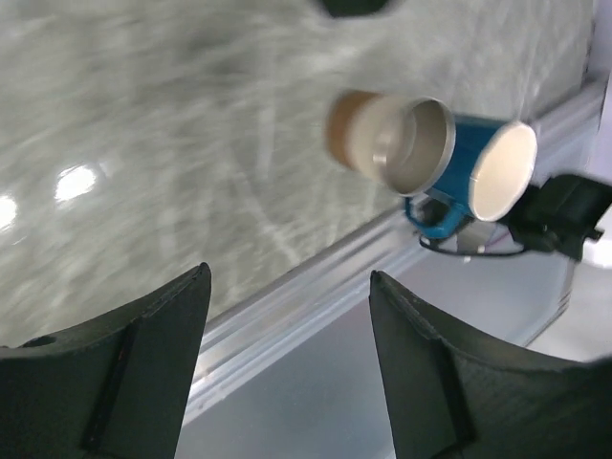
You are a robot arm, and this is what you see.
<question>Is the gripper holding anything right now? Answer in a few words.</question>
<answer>No, nothing between its fingers.</answer>
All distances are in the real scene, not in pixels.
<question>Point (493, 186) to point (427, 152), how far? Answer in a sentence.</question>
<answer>Point (493, 186) and point (427, 152) are 6.4 cm apart.</answer>
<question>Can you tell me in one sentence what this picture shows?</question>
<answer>Two dark gripper fingers reach in over a shiny, mottled grey surface, with a couple of cups lying on their sides near its edge and some dark items beside them.</answer>
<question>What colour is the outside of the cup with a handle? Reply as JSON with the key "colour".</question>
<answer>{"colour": "blue"}</answer>
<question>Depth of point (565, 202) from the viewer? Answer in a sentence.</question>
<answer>The camera is separated from point (565, 202) by 38.1 cm.</answer>
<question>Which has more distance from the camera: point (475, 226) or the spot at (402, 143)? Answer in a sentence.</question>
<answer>Of the spot at (402, 143) and point (475, 226), the more distant from the viewpoint is point (475, 226).</answer>
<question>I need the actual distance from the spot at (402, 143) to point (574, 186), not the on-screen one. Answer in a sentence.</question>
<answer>Measured in 3D, the distance from the spot at (402, 143) to point (574, 186) is 21.6 cm.</answer>
